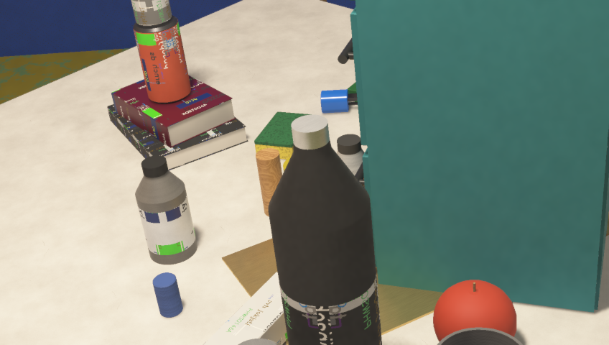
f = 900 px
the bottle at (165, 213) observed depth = 1078 millimeters.
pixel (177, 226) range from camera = 1093 millimeters.
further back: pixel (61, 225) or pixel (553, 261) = Pixel (61, 225).
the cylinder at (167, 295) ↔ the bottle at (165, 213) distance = 111 millimeters.
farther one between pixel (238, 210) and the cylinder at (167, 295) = Pixel (238, 210).
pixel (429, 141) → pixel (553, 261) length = 184 millimeters.
